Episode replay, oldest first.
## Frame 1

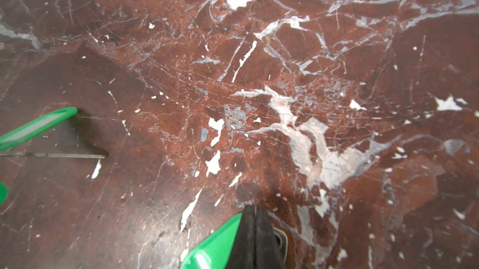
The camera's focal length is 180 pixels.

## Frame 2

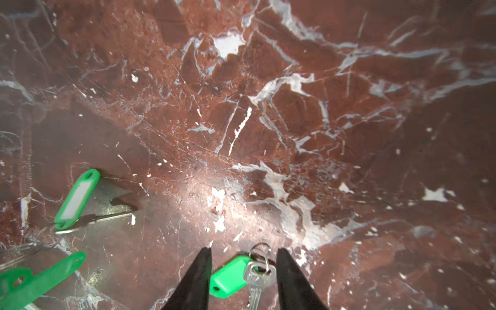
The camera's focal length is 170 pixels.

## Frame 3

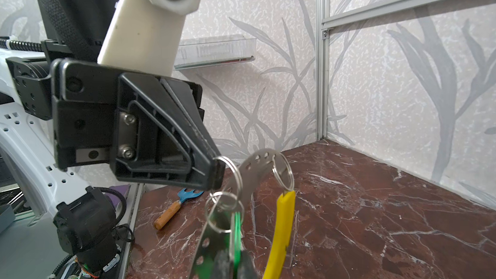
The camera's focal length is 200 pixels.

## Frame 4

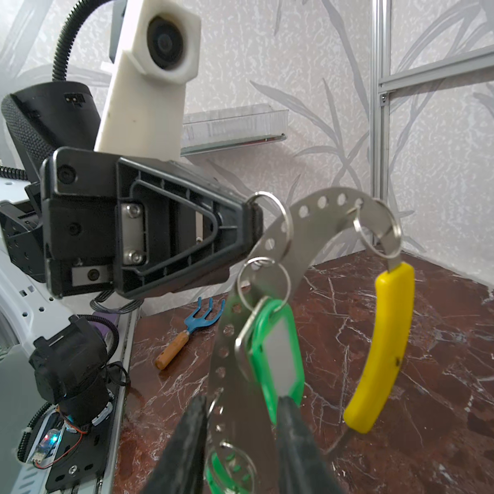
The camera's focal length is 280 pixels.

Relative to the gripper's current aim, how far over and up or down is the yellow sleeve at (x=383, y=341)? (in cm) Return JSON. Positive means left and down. {"left_cm": -6.2, "down_cm": -0.2}
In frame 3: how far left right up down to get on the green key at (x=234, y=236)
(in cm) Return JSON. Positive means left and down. {"left_cm": -0.3, "down_cm": -1.6}
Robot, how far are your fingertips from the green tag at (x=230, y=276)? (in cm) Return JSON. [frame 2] {"result_cm": 6.4}
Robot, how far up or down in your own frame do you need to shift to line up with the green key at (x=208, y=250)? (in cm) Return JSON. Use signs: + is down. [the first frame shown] {"down_cm": 1.9}
